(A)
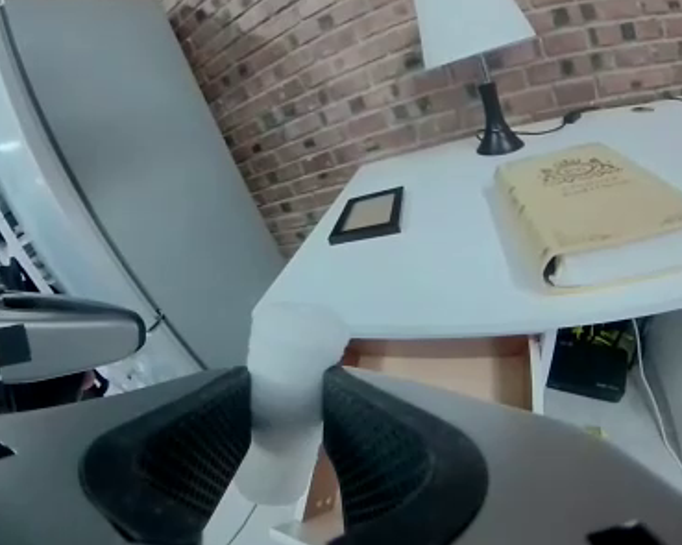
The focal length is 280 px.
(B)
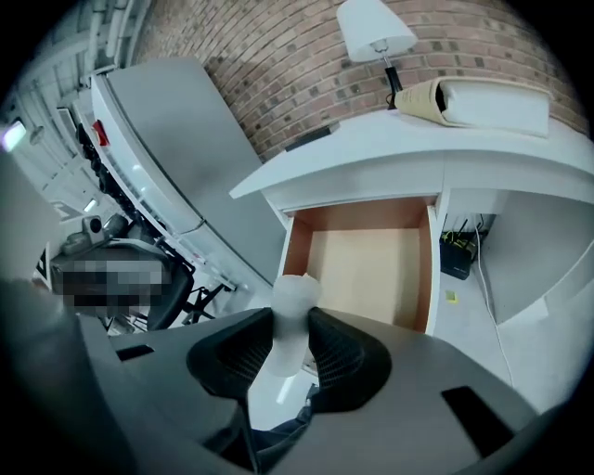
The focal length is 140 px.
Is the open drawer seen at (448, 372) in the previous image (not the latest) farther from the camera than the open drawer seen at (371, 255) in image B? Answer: Yes.
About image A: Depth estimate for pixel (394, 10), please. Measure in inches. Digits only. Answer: 19.7
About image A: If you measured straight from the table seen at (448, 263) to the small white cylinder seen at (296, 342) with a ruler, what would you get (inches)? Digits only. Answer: 10.0
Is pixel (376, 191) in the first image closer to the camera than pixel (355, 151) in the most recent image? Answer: No.
